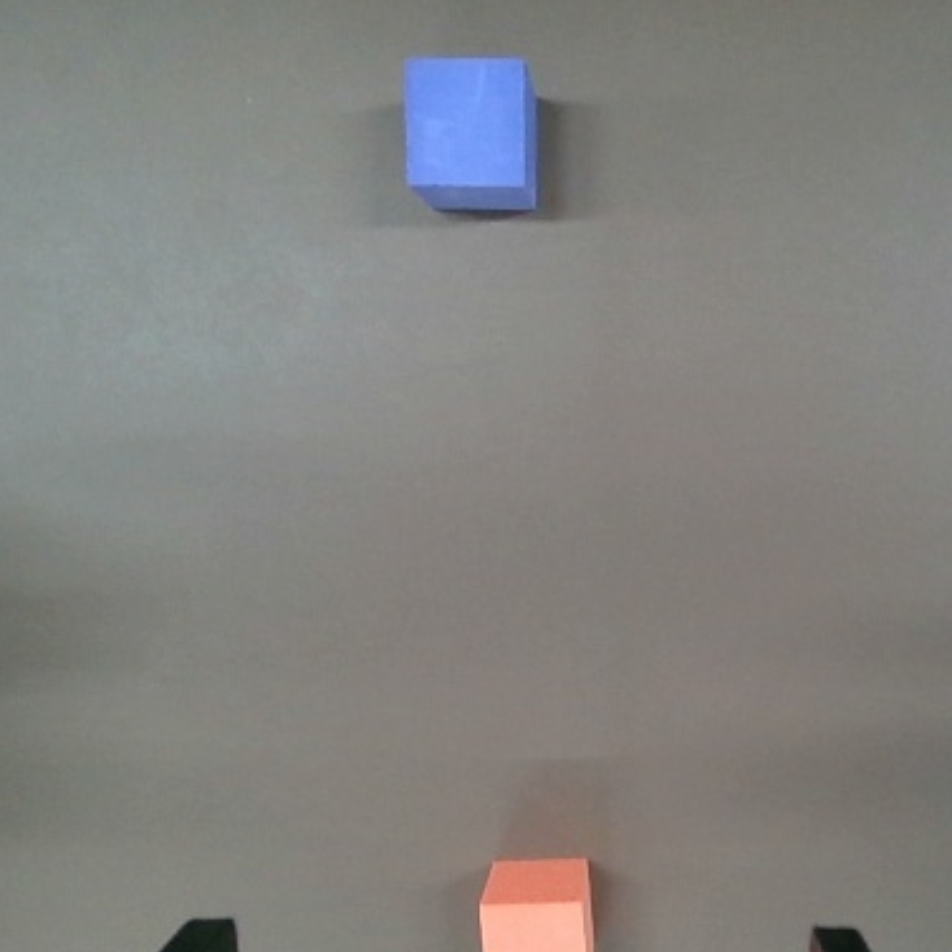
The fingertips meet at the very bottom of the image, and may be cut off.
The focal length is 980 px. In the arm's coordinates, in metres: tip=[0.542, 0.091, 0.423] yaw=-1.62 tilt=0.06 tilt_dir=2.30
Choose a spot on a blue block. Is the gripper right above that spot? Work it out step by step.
Blue block: at (470, 107)
Where the gripper would land: (603, 576)
Offset right in the image ≈ -0.062 m
Offset up in the image ≈ 0.245 m
Image right, in the arm's axes = (cos(yaw), sin(yaw)) = (cos(-1.62), sin(-1.62)) = (-0.049, -0.999)
Image up, in the arm's axes = (-sin(yaw), cos(yaw)) = (0.999, -0.049)
Move = offset right × image right + offset up × image up = -0.062 × (-0.049, -0.999) + 0.245 × (0.999, -0.049) = (0.248, 0.050) m
Target = tip + move = (0.542, 0.091) + (0.248, 0.050) = (0.790, 0.141) m
Length of the move = √(0.248² + 0.050²) = 0.253 m
Lined up (within 0.02 m)? 0.253 ≥ 0.02, so no
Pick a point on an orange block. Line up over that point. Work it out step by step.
Orange block: at (536, 933)
Where the gripper would land: (603, 576)
Offset right in the image ≈ -0.039 m
Offset up in the image ≈ -0.202 m
Image right, in the arm's axes = (cos(yaw), sin(yaw)) = (cos(-1.62), sin(-1.62)) = (-0.049, -0.999)
Image up, in the arm's axes = (-sin(yaw), cos(yaw)) = (0.999, -0.049)
Move = offset right × image right + offset up × image up = -0.039 × (-0.049, -0.999) + (-0.202) × (0.999, -0.049) = (-0.200, 0.049) m
Target = tip + move = (0.542, 0.091) + (-0.200, 0.049) = (0.342, 0.140) m
Length of the move = √((-0.200)² + 0.049²) = 0.206 m
Already lined up (within 0.02 m)? 0.206 ≥ 0.02, so no
